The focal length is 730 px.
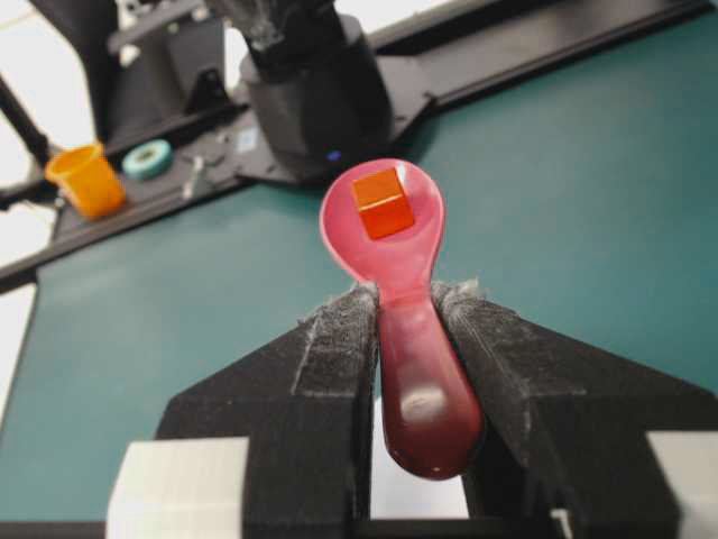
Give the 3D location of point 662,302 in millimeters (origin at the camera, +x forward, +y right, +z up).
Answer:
(445, 188, -14)

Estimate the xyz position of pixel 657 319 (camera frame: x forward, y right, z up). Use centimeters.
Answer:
(43.6, 18.2, -2.3)

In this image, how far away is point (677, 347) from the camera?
0.42 meters

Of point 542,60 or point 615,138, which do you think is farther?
point 542,60

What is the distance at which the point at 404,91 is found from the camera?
0.70m

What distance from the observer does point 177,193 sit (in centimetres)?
72.4

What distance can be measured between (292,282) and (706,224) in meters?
0.30

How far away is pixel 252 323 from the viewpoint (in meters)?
0.55

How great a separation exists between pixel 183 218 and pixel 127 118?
2.386 feet

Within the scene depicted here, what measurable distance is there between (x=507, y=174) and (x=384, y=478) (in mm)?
303

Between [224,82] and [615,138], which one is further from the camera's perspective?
[224,82]

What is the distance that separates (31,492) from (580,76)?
0.56 metres

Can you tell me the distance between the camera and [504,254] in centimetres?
52.0

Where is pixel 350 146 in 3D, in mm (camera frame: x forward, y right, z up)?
(658, -4, 121)

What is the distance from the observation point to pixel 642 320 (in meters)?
0.44

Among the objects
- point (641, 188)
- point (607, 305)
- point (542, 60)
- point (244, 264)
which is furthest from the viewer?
point (542, 60)

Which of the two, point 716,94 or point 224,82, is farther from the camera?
point 224,82

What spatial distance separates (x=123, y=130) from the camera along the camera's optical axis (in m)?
1.30

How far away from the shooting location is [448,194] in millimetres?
593

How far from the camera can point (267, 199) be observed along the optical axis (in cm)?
67.1

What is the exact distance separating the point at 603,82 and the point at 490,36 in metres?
0.17

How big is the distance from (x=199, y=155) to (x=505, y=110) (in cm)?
31.6

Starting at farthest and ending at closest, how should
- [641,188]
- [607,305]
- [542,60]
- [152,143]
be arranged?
[152,143] > [542,60] > [641,188] > [607,305]
